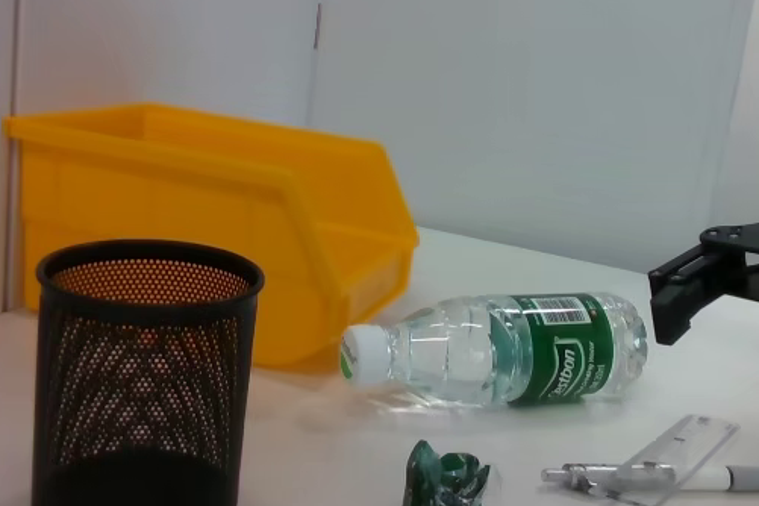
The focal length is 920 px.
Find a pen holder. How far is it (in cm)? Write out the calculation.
Location: (146, 323)
Opposite edges: (37, 399), (244, 404)
Size in the image = √((244 − 37)² + (404 − 399)²) = 207 px
True size ≈ 7.5 cm
Depth = focal length × true size / size in the image = 920 × 7.5 / 207 = 33.3 cm
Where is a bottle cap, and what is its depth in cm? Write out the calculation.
Location: (365, 349)
Opposite edges: (365, 324), (365, 385)
Size in the image = 385 − 324 = 61 px
True size ≈ 3.1 cm
Depth = focal length × true size / size in the image = 920 × 3.1 / 61 = 46.8 cm
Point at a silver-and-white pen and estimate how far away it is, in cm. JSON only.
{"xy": [580, 477], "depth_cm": 43.8}
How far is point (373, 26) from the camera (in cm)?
89.2
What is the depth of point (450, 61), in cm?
87.9
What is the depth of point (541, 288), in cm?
75.7
